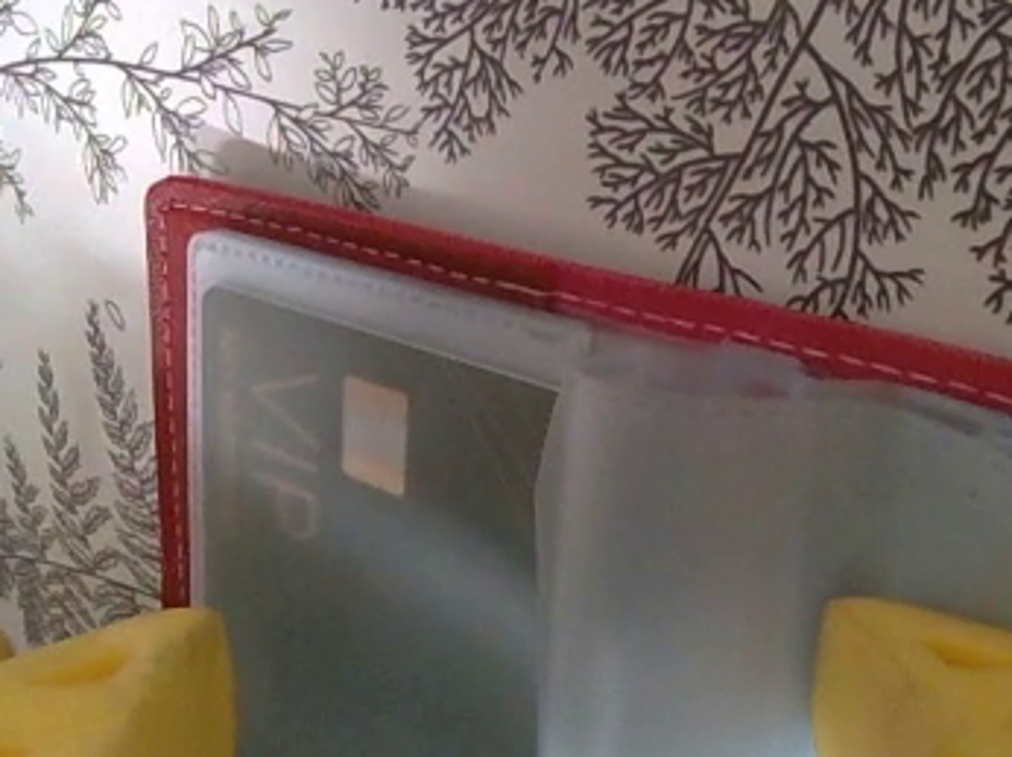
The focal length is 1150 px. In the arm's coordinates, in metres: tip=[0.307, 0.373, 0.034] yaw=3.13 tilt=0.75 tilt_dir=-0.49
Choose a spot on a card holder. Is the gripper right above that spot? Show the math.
Card holder: at (741, 317)
Where the gripper would land: (572, 628)
Gap right in the picture ≈ 0.010 m
Gap up in the picture ≈ 0.026 m
Picture right, in the arm's axes = (cos(yaw), sin(yaw)) = (cos(3.13), sin(3.13)) = (-1.000, 0.012)
Picture up, in the arm's axes = (-sin(yaw), cos(yaw)) = (-0.012, -1.000)
Move = gap right * picture right + gap up * picture up = 0.010 * (-1.000, 0.012) + 0.026 * (-0.012, -1.000) = (-0.010, -0.026) m
Target = tip + move = (0.307, 0.373) + (-0.010, -0.026) = (0.297, 0.347) m
Length of the move = sqrt((-0.010)^2 + (-0.026)^2) = 0.028 m
Lined up (within 0.02 m)? 0.028 >= 0.02, so no
